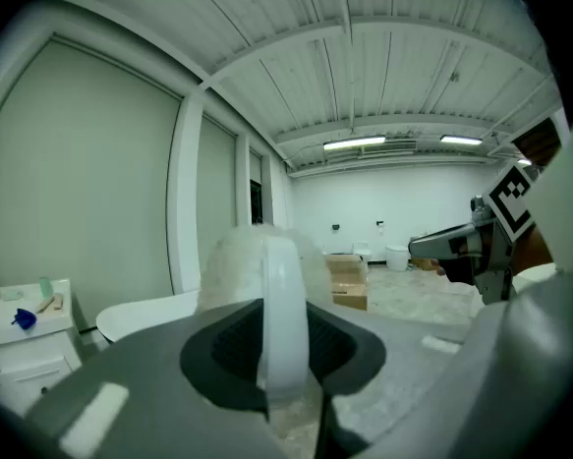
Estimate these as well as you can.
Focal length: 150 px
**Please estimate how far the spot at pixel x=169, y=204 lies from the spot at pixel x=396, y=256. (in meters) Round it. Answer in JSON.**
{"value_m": 3.8}

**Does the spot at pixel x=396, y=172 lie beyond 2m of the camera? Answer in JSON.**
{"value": true}

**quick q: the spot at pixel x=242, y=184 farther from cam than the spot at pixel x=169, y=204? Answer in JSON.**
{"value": true}

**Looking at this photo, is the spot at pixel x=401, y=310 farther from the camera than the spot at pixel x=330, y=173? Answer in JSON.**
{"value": false}

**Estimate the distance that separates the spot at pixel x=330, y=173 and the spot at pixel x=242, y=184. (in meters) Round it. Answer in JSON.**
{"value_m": 2.6}

